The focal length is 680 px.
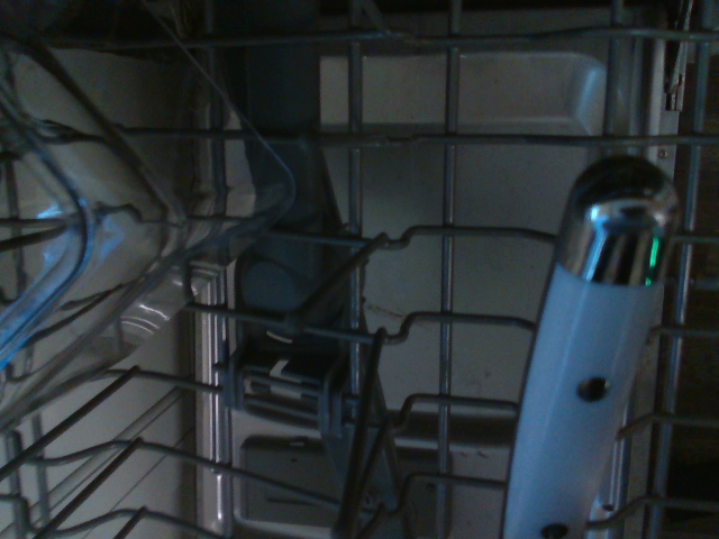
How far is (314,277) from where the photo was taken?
251mm

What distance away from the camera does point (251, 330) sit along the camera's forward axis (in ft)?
0.893

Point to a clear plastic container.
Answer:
[80,225]

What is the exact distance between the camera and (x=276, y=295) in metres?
0.253
